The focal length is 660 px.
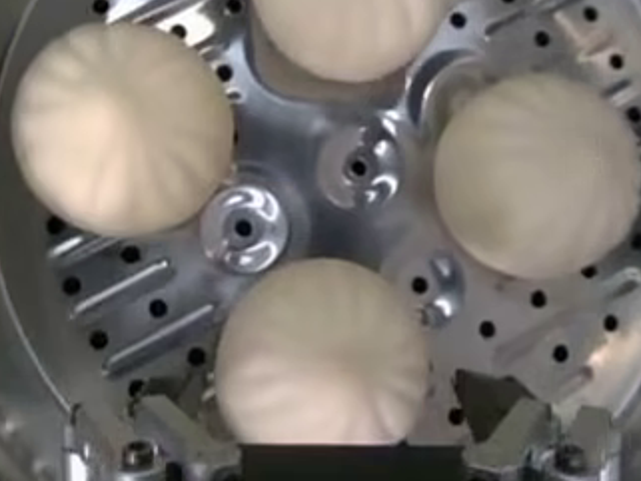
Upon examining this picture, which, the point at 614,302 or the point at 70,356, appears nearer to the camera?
the point at 70,356

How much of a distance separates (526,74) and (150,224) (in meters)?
0.148

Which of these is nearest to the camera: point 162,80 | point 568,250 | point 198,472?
point 198,472

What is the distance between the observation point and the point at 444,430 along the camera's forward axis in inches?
10.57

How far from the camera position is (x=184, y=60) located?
0.720 ft

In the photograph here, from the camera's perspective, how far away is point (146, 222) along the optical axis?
22.4cm

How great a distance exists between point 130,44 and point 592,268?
0.642ft

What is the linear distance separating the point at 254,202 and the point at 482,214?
0.280 feet

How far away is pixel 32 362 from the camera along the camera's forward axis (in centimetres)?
23.1

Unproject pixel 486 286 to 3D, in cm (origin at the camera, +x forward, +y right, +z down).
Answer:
(26.0, 6.5, 1.8)

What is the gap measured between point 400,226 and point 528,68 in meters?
0.084

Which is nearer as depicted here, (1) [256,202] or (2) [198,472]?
(2) [198,472]

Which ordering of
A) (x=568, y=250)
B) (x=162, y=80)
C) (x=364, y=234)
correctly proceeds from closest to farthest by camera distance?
(x=162, y=80), (x=568, y=250), (x=364, y=234)

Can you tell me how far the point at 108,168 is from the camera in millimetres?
207

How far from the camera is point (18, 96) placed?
220 mm

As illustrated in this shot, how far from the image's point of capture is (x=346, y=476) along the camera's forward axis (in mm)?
154

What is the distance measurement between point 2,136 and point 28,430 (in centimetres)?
10.6

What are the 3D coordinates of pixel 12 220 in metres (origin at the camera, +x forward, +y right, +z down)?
(0.238, -0.114, -0.007)

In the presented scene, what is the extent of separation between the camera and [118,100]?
0.205 metres

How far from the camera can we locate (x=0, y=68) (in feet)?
0.774

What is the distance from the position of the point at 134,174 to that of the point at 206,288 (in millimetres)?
59

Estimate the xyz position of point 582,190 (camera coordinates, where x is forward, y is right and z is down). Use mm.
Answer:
(225, 89, -17)
